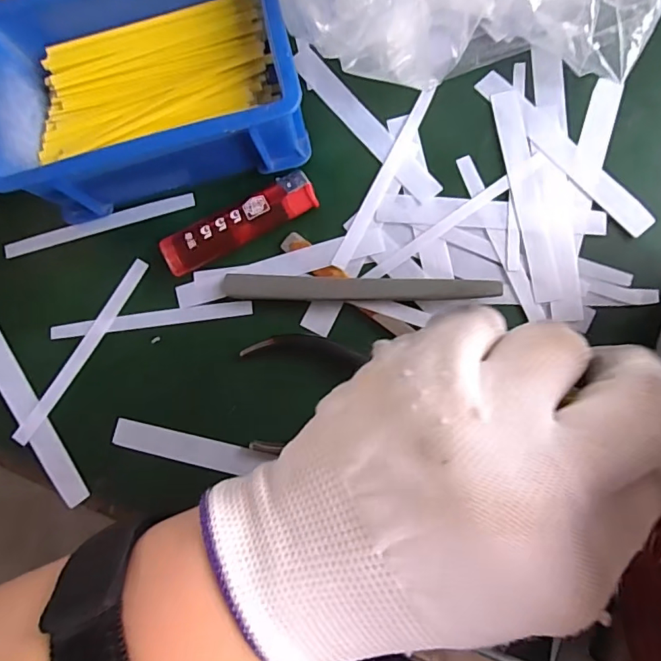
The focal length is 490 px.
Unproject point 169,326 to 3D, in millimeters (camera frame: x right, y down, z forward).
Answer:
(-84, -3, 258)

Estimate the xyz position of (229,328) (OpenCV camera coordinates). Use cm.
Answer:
(-5.1, -0.1, 25.1)

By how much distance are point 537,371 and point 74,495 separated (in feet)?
0.73

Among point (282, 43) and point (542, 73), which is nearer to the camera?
point (282, 43)

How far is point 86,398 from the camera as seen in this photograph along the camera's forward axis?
0.26 m

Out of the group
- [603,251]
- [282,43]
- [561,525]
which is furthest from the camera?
[603,251]

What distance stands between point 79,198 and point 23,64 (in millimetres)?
76

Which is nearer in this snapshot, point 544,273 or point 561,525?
point 561,525

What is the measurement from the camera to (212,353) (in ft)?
0.82

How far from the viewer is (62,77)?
24.8 cm

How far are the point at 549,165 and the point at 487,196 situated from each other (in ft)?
0.11

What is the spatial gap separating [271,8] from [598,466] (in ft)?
0.72

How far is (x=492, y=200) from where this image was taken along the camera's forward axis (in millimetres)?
244

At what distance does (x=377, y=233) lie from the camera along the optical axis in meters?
0.25

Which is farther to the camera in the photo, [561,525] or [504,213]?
[504,213]

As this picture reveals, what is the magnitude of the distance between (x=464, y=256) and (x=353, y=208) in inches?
2.39

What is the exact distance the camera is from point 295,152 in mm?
251

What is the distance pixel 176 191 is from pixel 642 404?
0.778 feet

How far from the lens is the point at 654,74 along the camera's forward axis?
245 mm

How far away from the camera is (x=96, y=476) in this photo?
245 mm

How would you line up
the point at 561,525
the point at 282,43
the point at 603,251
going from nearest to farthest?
the point at 561,525, the point at 282,43, the point at 603,251

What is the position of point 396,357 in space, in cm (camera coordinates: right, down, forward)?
(1.8, 0.7, 13.4)

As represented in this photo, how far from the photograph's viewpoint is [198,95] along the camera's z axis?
0.24 meters
